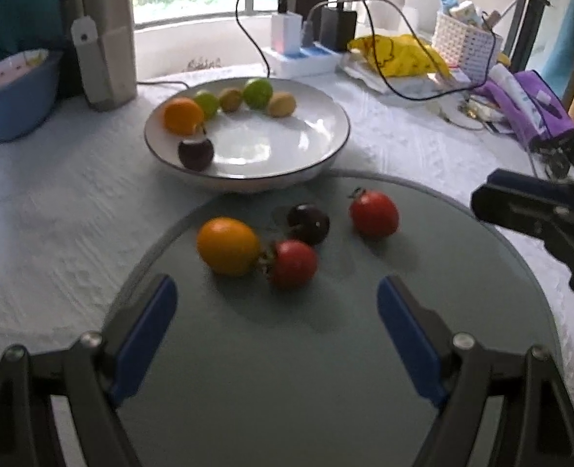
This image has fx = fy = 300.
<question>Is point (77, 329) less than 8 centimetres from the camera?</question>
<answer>No.</answer>
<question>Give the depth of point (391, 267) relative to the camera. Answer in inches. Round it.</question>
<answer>~7 inches.</answer>
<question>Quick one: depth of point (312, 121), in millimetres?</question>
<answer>~274 millimetres.</answer>
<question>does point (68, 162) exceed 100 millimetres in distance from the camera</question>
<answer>Yes.</answer>
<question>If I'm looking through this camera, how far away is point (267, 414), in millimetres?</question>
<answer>~128 millimetres.</answer>
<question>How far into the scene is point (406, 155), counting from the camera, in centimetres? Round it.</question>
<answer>~27 centimetres.</answer>
